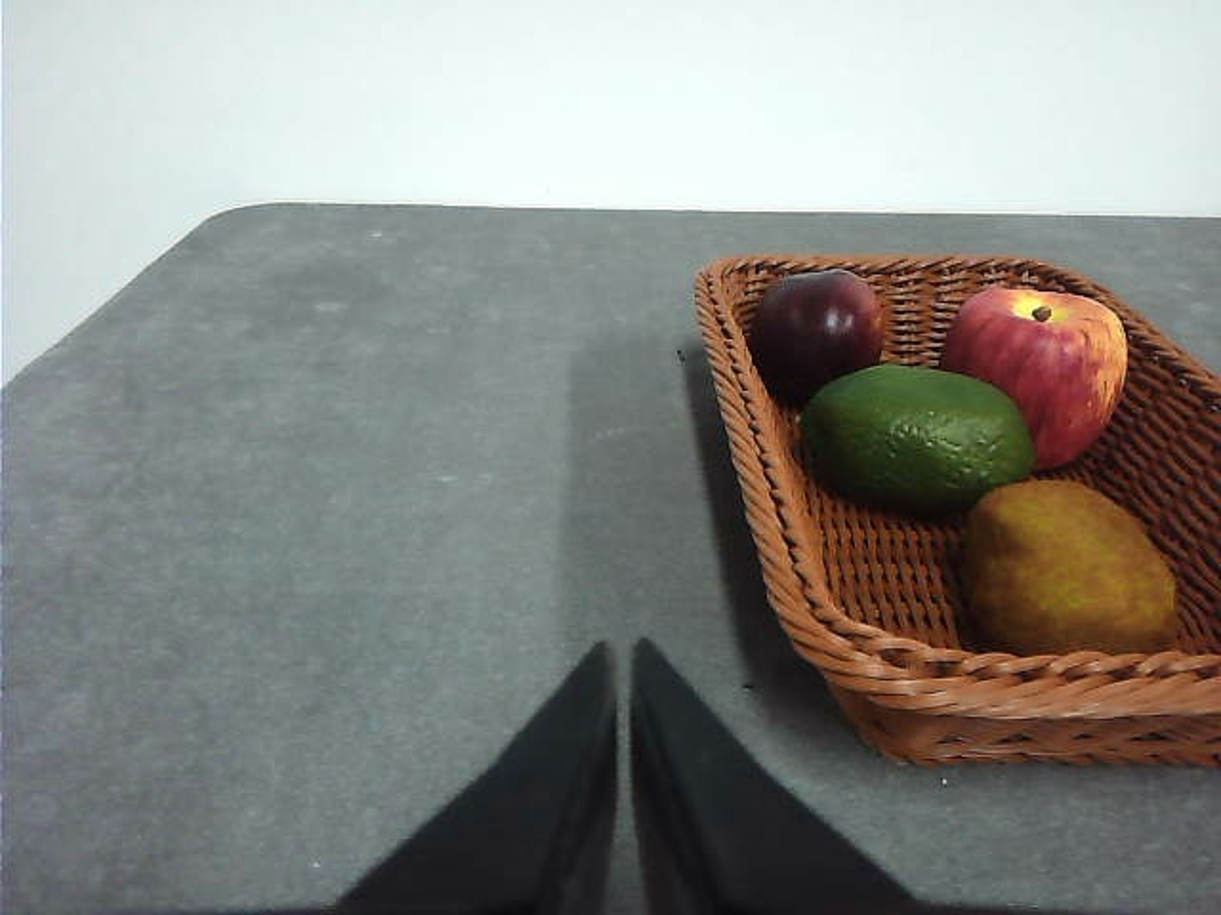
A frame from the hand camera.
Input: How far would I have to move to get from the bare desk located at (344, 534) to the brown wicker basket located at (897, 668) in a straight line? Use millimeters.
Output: 213 millimeters
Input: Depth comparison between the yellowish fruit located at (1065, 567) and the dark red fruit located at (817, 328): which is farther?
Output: The dark red fruit
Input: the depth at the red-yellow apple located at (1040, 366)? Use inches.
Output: 13.3 inches
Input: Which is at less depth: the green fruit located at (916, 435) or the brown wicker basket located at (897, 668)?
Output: The brown wicker basket
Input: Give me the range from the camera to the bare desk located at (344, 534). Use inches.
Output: 13.2 inches
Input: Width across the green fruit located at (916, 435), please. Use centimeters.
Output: 5.5 centimeters
